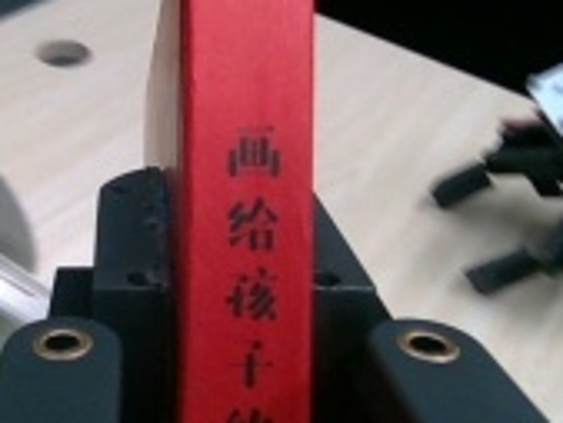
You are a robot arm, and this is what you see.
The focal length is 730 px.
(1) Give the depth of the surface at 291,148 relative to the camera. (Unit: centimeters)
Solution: It's 6.8 cm away.
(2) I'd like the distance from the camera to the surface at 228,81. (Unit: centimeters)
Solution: Roughly 6.7 cm from the viewpoint.
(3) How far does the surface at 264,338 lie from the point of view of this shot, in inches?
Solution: It's 2.7 in away.
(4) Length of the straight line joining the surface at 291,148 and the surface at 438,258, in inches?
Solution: My estimate is 18.4 in.
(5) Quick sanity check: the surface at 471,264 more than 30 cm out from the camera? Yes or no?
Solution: yes
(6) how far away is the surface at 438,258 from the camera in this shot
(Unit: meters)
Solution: Depth: 0.524 m.
